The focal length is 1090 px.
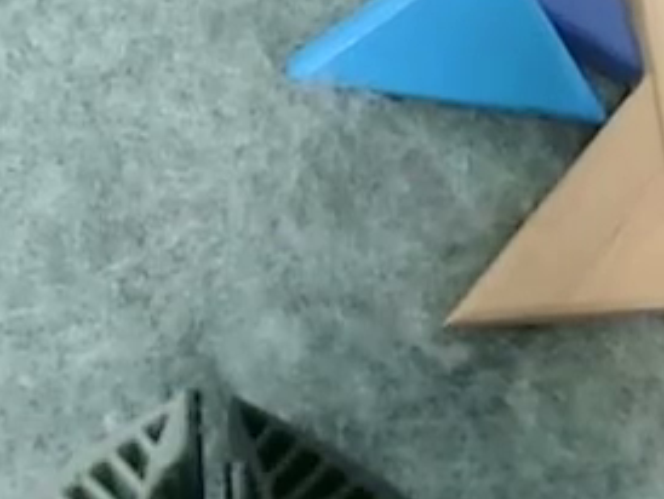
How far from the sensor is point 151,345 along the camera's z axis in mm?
146

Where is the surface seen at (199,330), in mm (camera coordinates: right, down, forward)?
(-18, 11, 147)

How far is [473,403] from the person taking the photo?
0.149 meters

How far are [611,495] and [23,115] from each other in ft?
0.316

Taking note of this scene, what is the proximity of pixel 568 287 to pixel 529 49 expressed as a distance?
0.112 feet

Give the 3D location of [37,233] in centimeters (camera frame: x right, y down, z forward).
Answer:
(-4.0, -0.2, 14.9)

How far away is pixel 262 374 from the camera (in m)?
0.147

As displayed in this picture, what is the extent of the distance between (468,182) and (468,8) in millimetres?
24

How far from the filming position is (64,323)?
0.146 meters

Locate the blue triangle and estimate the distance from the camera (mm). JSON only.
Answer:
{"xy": [456, 35], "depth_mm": 155}

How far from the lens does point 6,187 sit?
0.150 m

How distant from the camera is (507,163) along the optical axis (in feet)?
0.516

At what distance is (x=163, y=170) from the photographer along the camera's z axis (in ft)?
0.499

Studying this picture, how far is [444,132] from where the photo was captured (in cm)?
15.8
